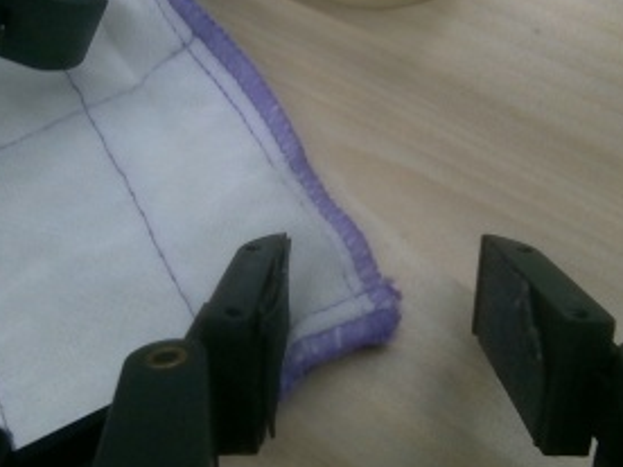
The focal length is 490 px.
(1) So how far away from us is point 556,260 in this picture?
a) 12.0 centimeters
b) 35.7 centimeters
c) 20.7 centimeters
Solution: a)
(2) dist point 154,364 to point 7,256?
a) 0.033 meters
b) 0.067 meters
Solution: b)
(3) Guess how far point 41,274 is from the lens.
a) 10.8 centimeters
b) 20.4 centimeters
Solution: a)
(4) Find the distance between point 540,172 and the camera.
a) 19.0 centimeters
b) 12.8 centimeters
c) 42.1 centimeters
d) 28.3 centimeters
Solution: b)
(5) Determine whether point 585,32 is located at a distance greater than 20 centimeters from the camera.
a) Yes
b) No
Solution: b)
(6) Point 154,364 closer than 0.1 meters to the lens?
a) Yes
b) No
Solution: a)
